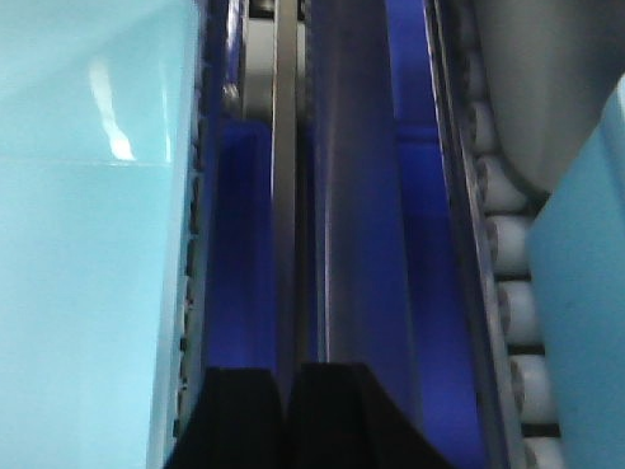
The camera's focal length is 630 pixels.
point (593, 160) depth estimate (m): 0.24
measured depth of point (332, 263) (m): 0.28
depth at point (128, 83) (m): 0.25
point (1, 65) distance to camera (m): 0.24
